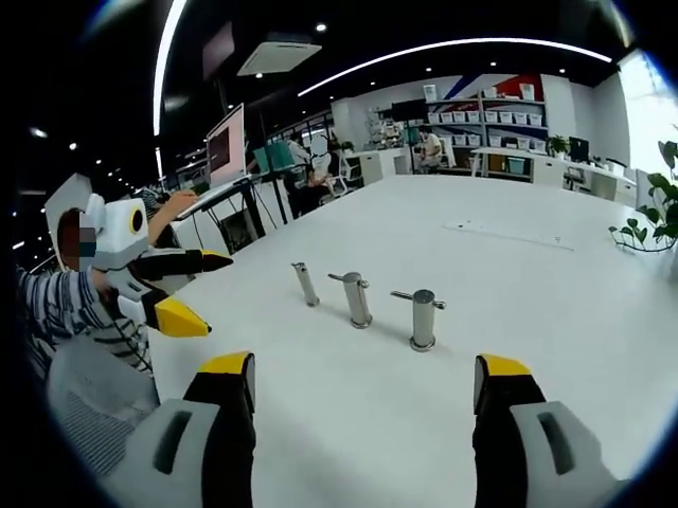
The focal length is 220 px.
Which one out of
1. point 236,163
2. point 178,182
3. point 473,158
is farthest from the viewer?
point 473,158

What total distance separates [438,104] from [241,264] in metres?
5.768

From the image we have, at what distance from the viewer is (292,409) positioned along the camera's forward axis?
16.6cm

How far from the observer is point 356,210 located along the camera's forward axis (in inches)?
25.33

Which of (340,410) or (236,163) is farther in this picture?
(236,163)

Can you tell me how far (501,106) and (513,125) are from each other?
0.530 meters

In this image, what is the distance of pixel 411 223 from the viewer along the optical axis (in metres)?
0.487

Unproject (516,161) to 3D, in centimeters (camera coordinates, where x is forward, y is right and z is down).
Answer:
(323.6, 323.3, -192.0)

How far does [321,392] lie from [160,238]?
3460mm

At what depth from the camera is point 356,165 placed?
3502 millimetres

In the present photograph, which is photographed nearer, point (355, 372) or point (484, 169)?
point (355, 372)

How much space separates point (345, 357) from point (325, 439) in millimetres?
91

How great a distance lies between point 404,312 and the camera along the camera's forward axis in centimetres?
25.6

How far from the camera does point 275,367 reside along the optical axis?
8.34 inches

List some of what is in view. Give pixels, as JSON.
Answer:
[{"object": "thin cotter pin", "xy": [403, 296]}]

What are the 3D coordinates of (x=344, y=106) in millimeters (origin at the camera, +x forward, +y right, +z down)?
(4856, -206, -3963)

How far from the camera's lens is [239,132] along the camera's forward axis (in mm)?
532

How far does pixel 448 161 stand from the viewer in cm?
376.5
